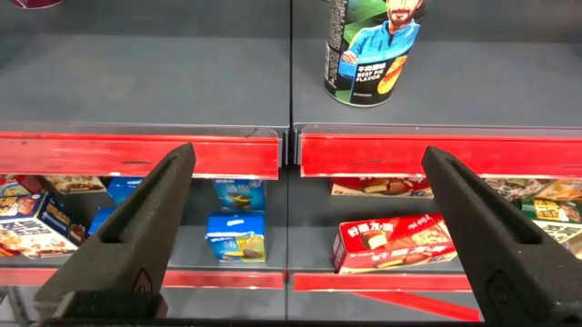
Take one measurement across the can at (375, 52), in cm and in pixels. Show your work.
Real size: about 6.6 cm
Opposite edges: (326, 50), (407, 54)
Size in pixels = sqrt((407 - 326)^2 + (54 - 50)^2) = 81 px
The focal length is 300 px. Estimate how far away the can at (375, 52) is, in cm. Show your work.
Distance = focal length * real size / size in pixels = 300 * 6.6 / 81 = 24.4 cm
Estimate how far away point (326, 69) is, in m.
0.27
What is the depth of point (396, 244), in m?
0.50
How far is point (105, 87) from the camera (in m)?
0.29
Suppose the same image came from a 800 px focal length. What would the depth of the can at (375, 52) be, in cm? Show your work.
Distance = focal length * real size / size in pixels = 800 * 6.6 / 81 = 65.2 cm
